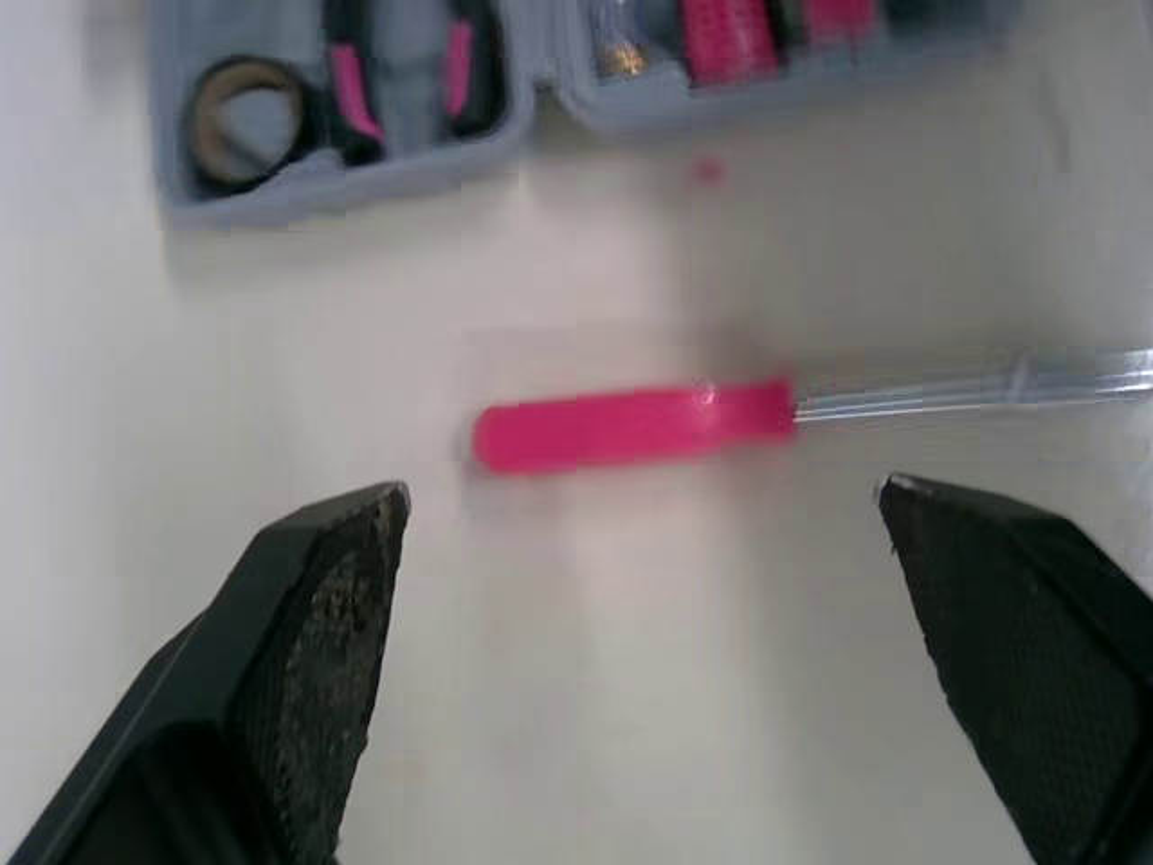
Looking at the pink handle near x=678, y=422, how wide is it? 1.9 cm.
Measure longest side of the pink handle near x=678, y=422. 8.6 cm.
Distance of the pink handle near x=678, y=422 from the lens? 18.7 cm.
